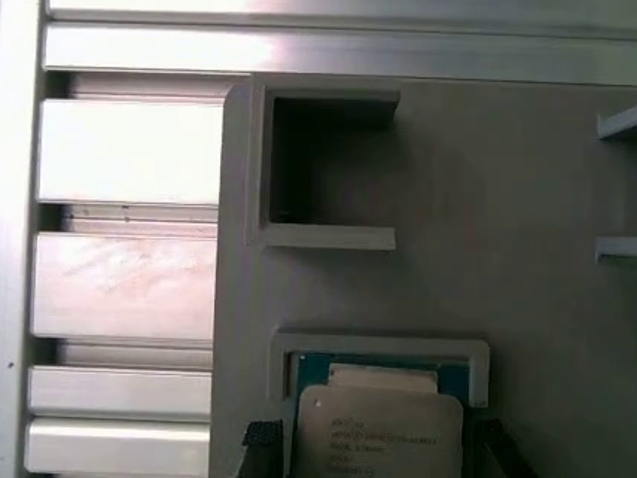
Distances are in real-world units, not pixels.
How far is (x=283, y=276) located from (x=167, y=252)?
37mm

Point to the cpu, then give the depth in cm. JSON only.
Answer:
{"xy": [372, 460], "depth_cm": 15.3}

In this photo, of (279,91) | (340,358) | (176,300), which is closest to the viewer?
(279,91)

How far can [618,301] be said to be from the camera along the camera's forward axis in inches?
6.53

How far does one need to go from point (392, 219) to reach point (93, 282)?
0.298 ft

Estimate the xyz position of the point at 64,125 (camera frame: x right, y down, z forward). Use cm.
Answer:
(-7.6, -3.4, 17.9)

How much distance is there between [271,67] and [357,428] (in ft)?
0.345

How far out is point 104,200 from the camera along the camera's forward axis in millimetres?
179

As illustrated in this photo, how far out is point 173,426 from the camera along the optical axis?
0.180m

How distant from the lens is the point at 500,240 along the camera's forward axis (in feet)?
0.548

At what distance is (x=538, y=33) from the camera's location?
0.568ft

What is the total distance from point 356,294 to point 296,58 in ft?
0.236

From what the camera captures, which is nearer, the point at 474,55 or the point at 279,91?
the point at 279,91

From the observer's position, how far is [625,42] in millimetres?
171

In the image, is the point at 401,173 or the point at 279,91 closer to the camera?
the point at 279,91

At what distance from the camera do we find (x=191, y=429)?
0.179m

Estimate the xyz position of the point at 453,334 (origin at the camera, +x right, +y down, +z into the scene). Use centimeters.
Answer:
(3.8, 2.7, 16.8)

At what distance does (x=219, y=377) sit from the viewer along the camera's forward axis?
171mm
